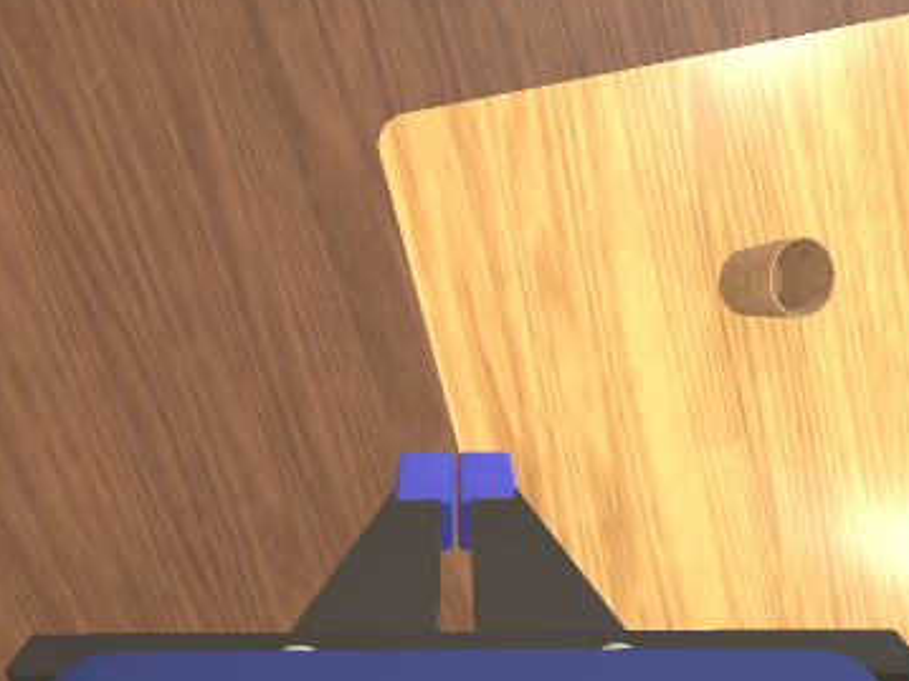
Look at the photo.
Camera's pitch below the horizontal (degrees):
73 degrees
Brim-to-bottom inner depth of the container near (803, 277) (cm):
2.5cm
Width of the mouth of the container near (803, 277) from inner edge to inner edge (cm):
3.1cm
